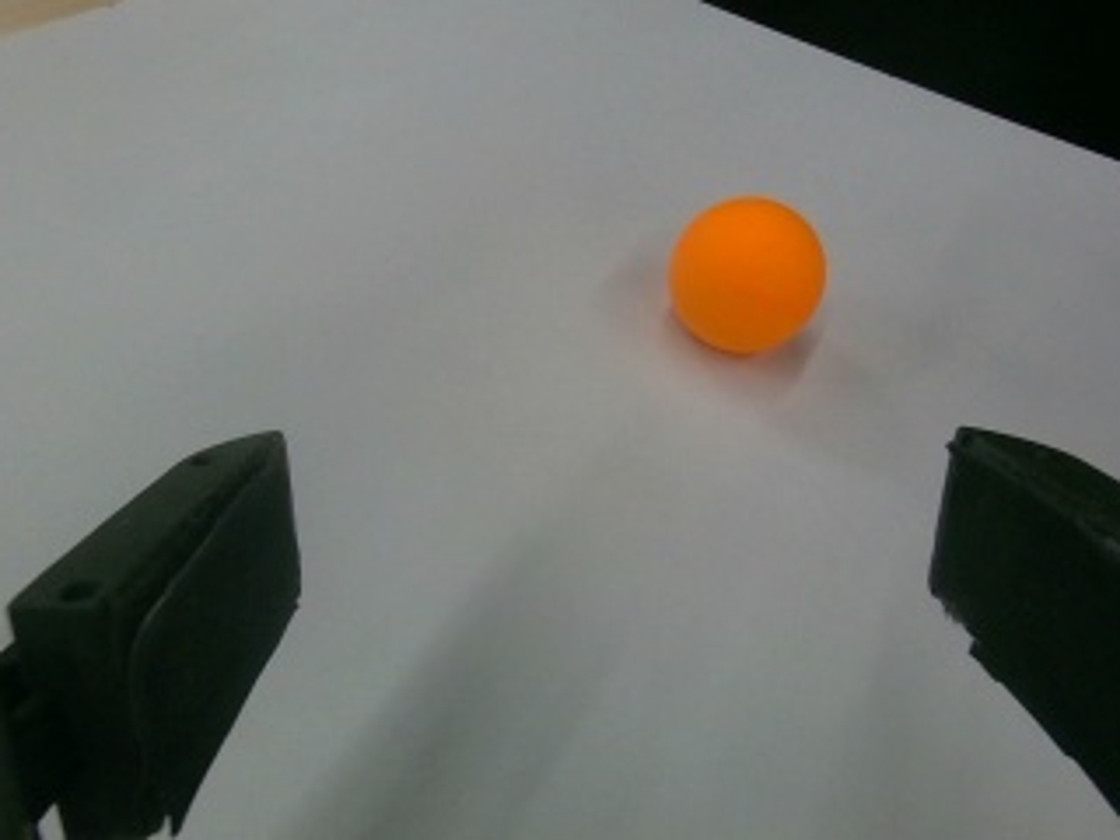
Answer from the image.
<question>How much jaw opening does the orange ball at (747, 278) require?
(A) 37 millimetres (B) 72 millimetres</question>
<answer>A</answer>
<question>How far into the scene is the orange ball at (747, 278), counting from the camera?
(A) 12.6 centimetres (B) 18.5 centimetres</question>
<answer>B</answer>
